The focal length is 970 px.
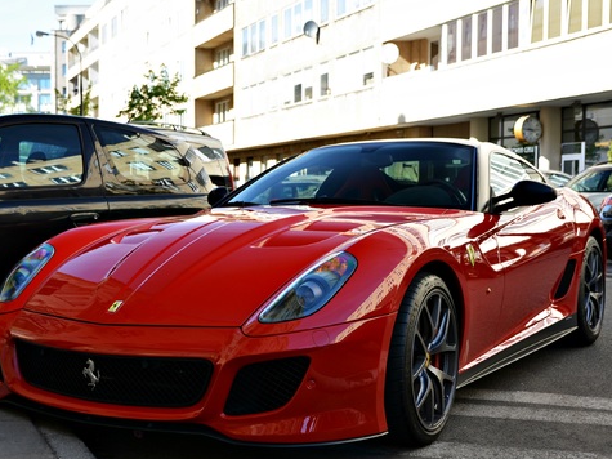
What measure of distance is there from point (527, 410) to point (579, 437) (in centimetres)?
48

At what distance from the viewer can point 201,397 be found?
3.57 m

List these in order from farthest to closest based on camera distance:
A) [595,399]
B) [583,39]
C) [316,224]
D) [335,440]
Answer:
[583,39] > [595,399] > [316,224] > [335,440]

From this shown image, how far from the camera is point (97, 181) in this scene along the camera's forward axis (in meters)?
6.81

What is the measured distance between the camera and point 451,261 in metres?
4.34

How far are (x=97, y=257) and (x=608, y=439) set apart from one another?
243 cm

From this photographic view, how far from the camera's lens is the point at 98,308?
3847mm

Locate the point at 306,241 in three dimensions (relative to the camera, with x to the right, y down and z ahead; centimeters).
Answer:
(0, 5, 410)

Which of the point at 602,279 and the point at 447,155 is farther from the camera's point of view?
the point at 602,279

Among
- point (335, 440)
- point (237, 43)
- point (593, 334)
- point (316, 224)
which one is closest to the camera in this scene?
point (335, 440)

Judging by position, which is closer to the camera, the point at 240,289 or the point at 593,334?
the point at 240,289

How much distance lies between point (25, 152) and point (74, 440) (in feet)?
10.6

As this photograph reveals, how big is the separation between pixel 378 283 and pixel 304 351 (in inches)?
18.5

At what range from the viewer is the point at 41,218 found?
647 cm

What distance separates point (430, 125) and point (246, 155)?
63.8 ft

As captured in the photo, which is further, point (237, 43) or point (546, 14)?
point (237, 43)

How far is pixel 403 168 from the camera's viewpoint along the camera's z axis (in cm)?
531

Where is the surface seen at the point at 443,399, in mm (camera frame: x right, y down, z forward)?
(603, 741, 4278)

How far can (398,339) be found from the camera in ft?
12.6

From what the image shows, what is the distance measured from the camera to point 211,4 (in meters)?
58.2

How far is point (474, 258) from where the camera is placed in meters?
4.59

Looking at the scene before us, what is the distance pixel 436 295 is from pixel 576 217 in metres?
2.45

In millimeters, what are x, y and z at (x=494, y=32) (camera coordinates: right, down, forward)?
(5666, -5924, 29610)
